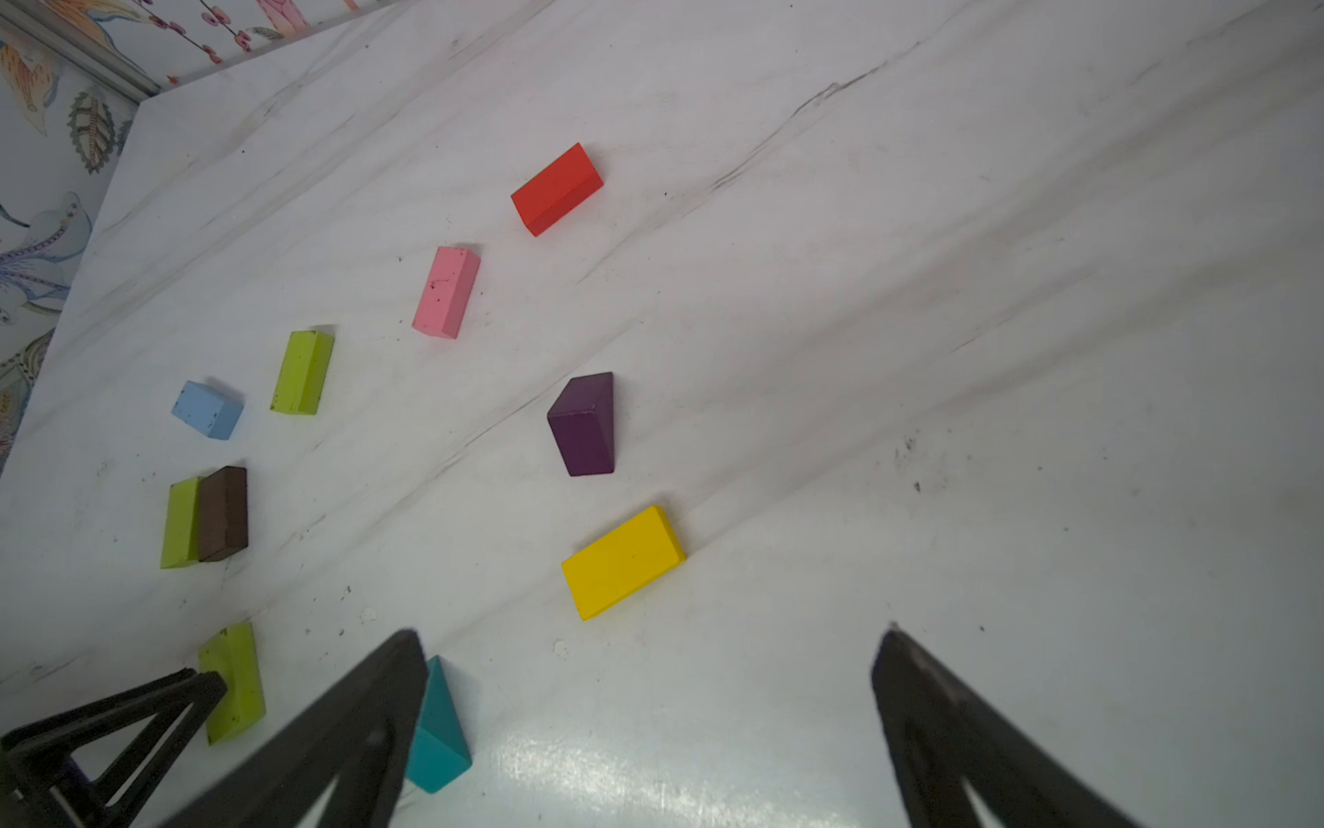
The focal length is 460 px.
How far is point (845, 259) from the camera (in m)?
0.258
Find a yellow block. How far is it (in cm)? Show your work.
Position in the image: (614, 567)
Opposite edges: (572, 592), (672, 531)
Span in the image = √((672 - 572)² + (592 - 531)²) = 117 px
Actual span ≈ 6.2 cm
Depth = focal length × actual span / span in the image = 460 × 6.2 / 117 = 24.4 cm
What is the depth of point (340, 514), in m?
0.325
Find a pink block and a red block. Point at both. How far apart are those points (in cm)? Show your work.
Pink block: pixel (448, 288), depth ≈ 32.5 cm
Red block: pixel (567, 182), depth ≈ 31.6 cm
Gap in the image plane ≈ 10.8 cm
Depth gap = 32.5 - 31.6 = 0.9 cm
Total distance = √(gap in the image plane² + depth gap²) = √(10.8² + 0.9²) = 10.8 cm
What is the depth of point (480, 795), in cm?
24.7
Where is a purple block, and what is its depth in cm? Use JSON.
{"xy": [581, 418], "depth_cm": 25.3}
